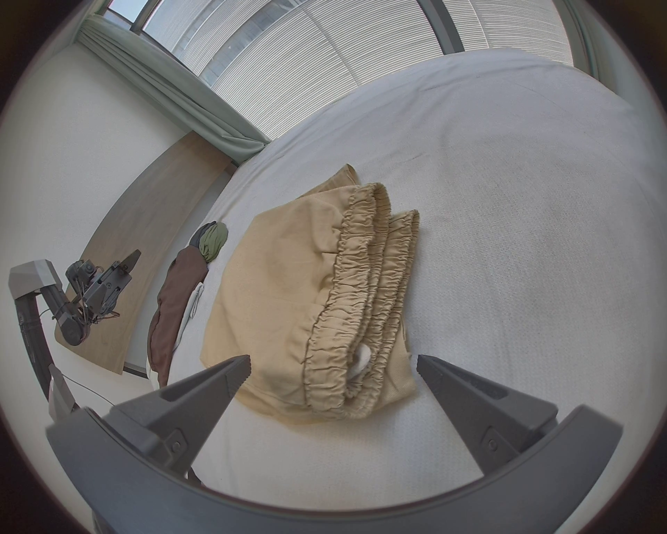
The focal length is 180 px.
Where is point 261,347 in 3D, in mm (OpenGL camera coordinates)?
(-48, -54, -112)

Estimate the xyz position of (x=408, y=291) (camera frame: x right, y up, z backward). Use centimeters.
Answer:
(5.4, -1.7, -12.1)

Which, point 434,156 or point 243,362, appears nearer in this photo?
point 243,362

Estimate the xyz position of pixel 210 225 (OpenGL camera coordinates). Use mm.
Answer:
(-401, 138, -513)

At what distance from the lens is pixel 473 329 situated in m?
0.086

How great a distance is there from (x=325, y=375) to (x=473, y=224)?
0.143 m

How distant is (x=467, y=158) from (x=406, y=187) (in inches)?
2.89

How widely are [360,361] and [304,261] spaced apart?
0.099 m

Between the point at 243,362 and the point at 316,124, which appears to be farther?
the point at 316,124

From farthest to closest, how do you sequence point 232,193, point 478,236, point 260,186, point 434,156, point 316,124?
point 232,193 > point 316,124 > point 260,186 > point 434,156 > point 478,236

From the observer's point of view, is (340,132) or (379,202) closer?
(379,202)

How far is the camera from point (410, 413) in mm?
83

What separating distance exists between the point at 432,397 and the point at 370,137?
357 mm

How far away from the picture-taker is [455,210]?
0.410 feet

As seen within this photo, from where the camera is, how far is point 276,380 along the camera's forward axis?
93 mm

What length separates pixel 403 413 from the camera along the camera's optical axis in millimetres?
85

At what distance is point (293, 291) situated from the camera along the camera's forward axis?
14.8 cm

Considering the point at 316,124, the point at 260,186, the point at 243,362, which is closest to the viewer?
the point at 243,362

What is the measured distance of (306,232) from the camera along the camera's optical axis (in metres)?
0.177

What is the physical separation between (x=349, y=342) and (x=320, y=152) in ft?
1.315

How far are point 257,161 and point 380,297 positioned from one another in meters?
0.993

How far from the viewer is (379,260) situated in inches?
4.86

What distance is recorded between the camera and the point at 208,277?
1.278 ft
